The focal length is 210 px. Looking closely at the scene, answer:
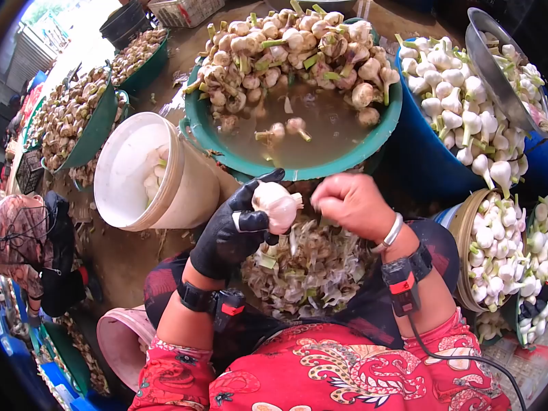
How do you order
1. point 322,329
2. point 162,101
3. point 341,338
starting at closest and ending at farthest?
point 341,338, point 322,329, point 162,101

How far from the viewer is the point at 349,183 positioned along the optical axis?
24.1 centimetres

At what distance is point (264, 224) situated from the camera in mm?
246

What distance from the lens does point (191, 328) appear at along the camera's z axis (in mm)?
241

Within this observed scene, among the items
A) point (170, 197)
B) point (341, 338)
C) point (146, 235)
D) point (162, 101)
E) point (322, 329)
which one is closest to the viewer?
point (341, 338)

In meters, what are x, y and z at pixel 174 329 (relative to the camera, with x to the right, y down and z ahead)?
(-0.144, 0.177, 0.236)

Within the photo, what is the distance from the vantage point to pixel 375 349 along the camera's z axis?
211 millimetres

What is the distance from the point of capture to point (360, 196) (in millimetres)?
229

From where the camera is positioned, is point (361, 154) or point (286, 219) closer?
point (286, 219)

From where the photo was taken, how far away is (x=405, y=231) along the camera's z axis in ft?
0.719

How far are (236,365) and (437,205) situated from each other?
77.5 centimetres

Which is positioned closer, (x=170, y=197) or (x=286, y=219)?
(x=286, y=219)

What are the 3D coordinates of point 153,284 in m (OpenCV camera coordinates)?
(-0.208, 0.136, 0.298)

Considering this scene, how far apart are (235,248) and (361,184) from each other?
0.177m

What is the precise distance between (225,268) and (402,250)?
0.751ft

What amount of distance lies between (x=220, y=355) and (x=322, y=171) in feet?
1.273

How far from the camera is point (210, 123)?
477 millimetres

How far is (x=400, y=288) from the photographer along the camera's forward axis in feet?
0.586

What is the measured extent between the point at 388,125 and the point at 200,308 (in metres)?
0.476

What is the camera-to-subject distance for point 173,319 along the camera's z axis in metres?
0.242

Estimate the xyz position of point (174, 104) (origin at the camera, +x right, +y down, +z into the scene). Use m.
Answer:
(-0.509, -0.496, 0.880)

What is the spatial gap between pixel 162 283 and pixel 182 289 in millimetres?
76

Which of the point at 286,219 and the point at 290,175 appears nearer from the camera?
the point at 286,219
